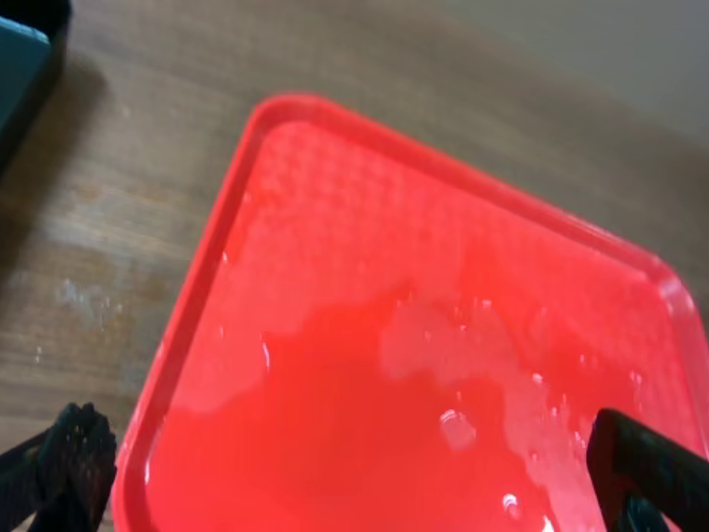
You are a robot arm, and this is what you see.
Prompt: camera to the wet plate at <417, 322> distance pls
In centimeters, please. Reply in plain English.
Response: Looks like 30.1 centimeters.

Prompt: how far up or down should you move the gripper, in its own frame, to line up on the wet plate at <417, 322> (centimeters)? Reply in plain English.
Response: Move the gripper 9.1 centimeters down.

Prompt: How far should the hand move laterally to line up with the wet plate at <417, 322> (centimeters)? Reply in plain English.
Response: 4.2 centimeters to the right or so.

